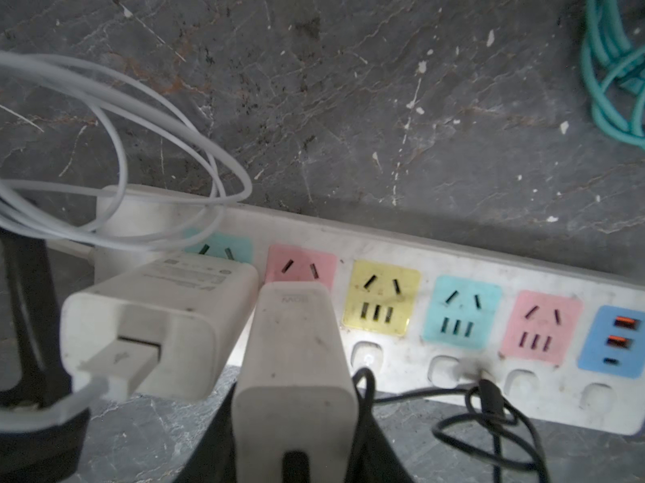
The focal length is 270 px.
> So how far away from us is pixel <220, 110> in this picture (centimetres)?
14.4 cm
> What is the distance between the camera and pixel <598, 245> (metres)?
0.177 m
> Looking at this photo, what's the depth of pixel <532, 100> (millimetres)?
158 mm
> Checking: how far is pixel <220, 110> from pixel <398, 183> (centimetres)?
10.7 cm
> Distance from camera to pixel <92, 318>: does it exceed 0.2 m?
no
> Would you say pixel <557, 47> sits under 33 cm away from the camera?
yes
